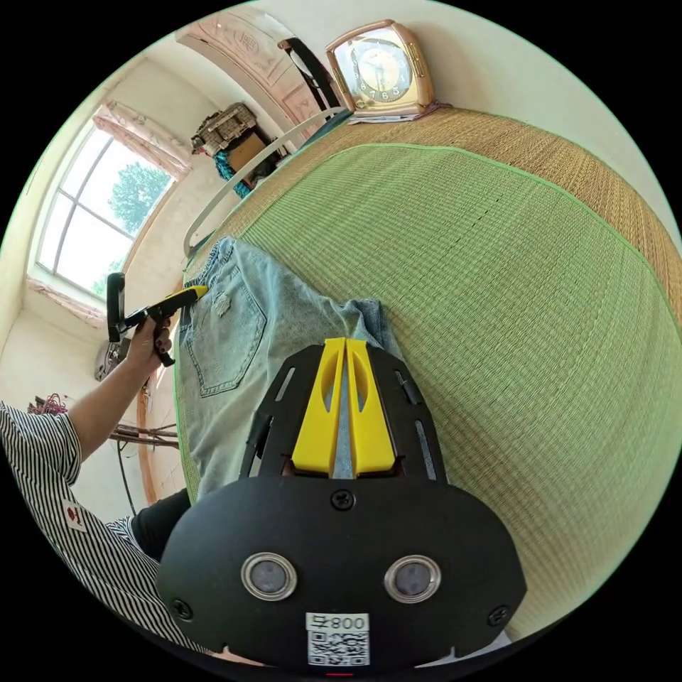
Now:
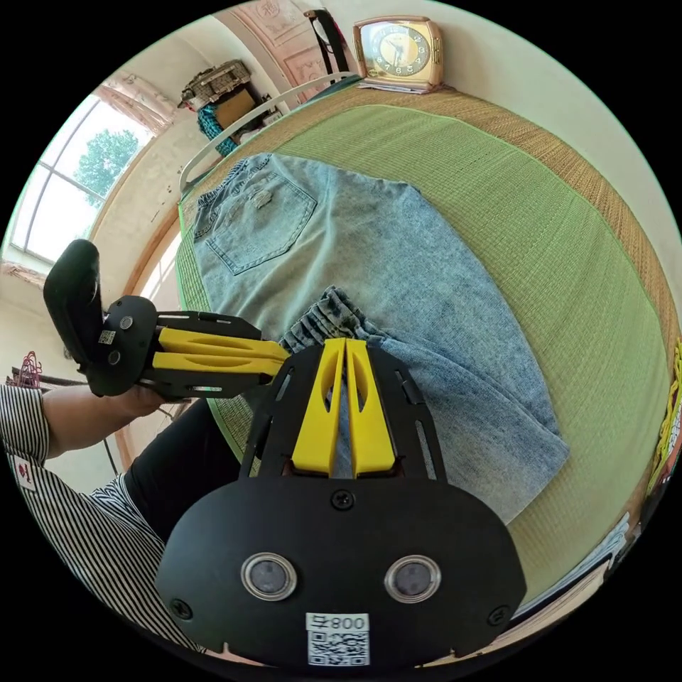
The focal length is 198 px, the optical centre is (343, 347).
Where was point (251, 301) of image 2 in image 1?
[210, 434]
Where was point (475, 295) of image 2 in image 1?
hidden
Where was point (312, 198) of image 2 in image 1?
[261, 314]
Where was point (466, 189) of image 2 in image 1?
[460, 284]
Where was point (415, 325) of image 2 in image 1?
hidden
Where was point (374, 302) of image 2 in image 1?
hidden
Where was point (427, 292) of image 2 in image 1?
hidden
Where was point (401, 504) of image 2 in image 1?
on the gripper
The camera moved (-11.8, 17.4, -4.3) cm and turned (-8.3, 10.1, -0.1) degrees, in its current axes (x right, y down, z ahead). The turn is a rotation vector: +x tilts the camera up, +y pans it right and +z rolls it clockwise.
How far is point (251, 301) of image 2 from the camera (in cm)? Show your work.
Same point in image 1: (210, 434)
Lens distortion: too large to triangulate
Depth by eye ≈ 28.0 cm
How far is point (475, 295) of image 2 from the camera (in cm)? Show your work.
Same point in image 1: hidden, so can't triangulate
Depth by eye ≈ 19.9 cm
